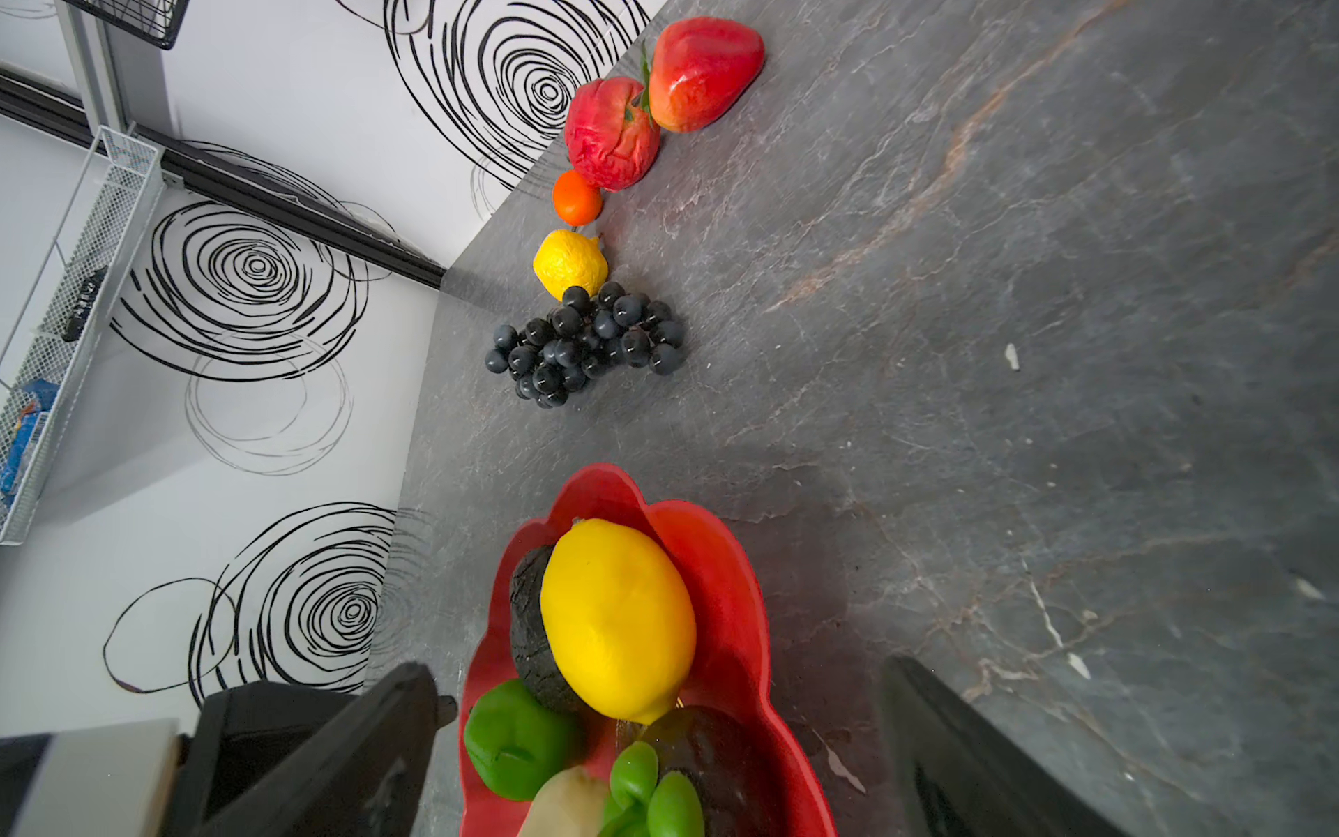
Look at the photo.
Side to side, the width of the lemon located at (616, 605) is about 7.4 centimeters.
